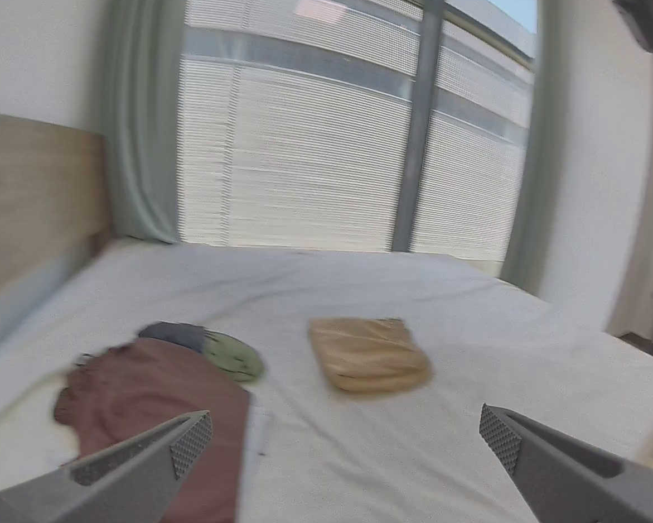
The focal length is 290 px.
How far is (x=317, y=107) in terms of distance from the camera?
1.441m

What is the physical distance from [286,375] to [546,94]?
2.499 meters

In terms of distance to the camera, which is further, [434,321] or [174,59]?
[174,59]

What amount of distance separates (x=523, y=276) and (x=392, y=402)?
203.5 centimetres

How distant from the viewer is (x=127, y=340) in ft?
1.736

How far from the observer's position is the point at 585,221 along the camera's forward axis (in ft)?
5.036

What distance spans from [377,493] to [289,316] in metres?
0.516

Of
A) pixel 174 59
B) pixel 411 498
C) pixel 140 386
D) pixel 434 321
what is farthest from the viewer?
pixel 174 59

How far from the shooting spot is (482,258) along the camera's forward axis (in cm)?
201.8

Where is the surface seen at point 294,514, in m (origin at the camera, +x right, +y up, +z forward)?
(-0.042, -0.306, 0.279)

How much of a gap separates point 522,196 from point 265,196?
1789 mm

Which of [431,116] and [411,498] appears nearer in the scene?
[411,498]

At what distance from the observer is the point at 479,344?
2.361ft

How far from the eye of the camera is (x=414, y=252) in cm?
181.3

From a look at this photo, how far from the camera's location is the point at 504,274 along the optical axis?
198.5 centimetres

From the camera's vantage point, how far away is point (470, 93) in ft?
5.344

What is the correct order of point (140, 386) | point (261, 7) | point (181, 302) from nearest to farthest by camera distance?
point (140, 386), point (181, 302), point (261, 7)

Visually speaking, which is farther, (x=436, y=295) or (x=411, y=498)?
(x=436, y=295)

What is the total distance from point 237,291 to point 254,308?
0.126 m

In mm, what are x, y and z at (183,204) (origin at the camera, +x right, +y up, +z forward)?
(-703, 280, 1328)

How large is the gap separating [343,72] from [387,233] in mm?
995

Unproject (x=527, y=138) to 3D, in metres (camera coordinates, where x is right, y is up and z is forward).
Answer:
(1.456, 0.916, 1.742)

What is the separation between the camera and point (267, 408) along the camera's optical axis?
454mm
